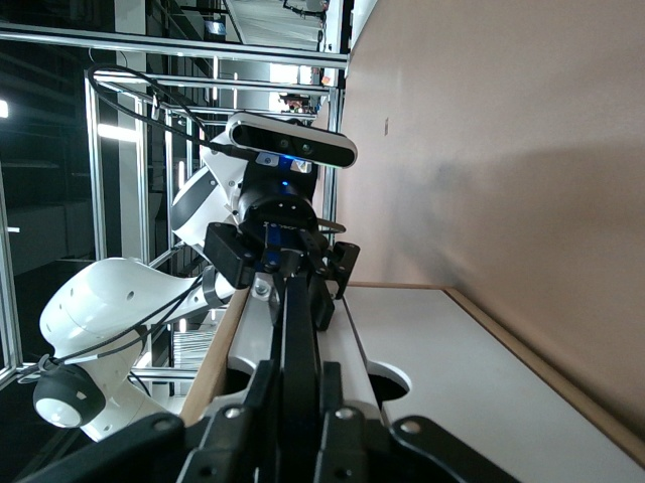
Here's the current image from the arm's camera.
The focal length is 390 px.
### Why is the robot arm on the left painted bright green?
The robot arm on the left isn't green; it's white with dark grey or black parts.

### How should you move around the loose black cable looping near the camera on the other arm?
I should move slowly and keep clear of the loop so that I don't snag or pull the cable.

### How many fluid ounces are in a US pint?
16 US fluid ounces

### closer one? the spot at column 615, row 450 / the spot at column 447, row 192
The spot at column 615, row 450 is closest.

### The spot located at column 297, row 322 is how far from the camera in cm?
It's about 18.0 centimeters away.

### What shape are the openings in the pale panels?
The openings look rounded, like circles or ovals.

